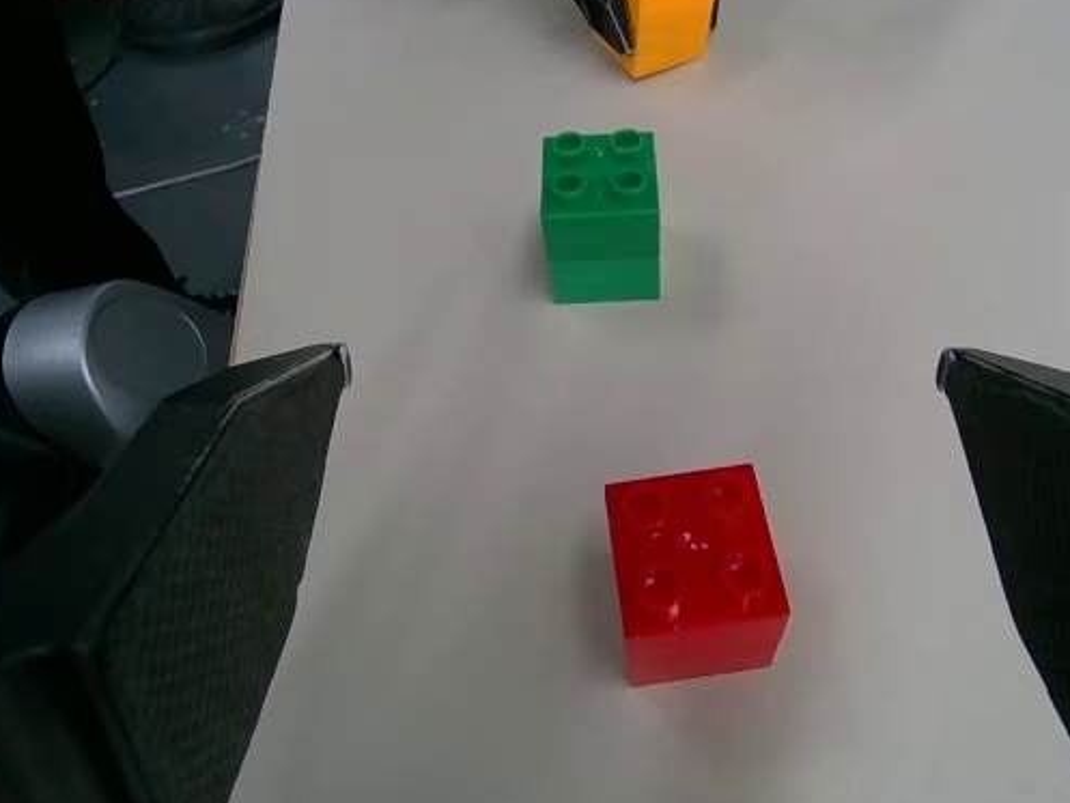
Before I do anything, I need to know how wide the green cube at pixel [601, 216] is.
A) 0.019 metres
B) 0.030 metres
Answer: B
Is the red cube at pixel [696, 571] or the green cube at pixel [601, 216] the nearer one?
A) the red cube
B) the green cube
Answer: A
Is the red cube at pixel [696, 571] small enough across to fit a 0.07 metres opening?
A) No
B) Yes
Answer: B
